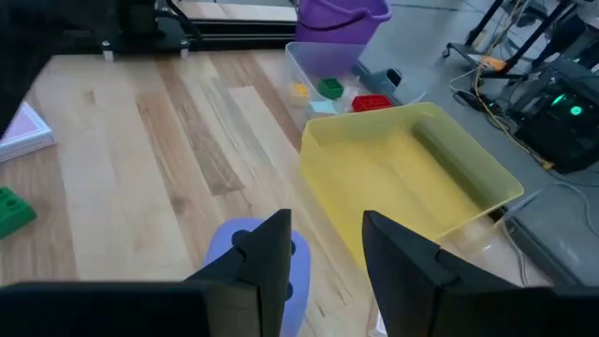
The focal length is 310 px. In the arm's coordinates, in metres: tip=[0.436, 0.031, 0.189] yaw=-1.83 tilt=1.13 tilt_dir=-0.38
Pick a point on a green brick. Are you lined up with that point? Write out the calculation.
Green brick: pixel (17, 213)
Spot straight below the gripper: below the image
Error right in the image ≈ -0.212 m
Error up in the image ≈ 0.086 m
Image right, in the arm's axes = (cos(yaw), sin(yaw)) = (cos(-1.83), sin(-1.83)) = (-0.256, -0.967)
Image up, in the arm's axes = (-sin(yaw), cos(yaw)) = (0.967, -0.256)
Move = error right * image right + error up * image up = -0.212 * (-0.256, -0.967) + 0.086 * (0.967, -0.256) = (0.137, 0.183) m
Target = tip + move = (0.436, 0.031) + (0.137, 0.183) = (0.573, 0.214) m
Length of the move = sqrt(0.137^2 + 0.183^2) = 0.229 m
Lined up (within 0.02 m)? 0.229 >= 0.02, so no
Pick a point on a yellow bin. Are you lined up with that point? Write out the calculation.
Yellow bin: pixel (394, 162)
Spot straight below the gripper: below the image
Error right in the image ≈ 0.188 m
Error up in the image ≈ 0.265 m
Image right, in the arm's axes = (cos(yaw), sin(yaw)) = (cos(-1.83), sin(-1.83)) = (-0.256, -0.967)
Image up, in the arm's axes = (-sin(yaw), cos(yaw)) = (0.967, -0.256)
Move = error right * image right + error up * image up = 0.188 * (-0.256, -0.967) + 0.265 * (0.967, -0.256) = (0.208, -0.250) m
Target = tip + move = (0.436, 0.031) + (0.208, -0.250) = (0.644, -0.219) m
Length of the move = sqrt(0.208^2 + (-0.250)^2) = 0.325 m
Lined up (within 0.02 m)? 0.325 >= 0.02, so no
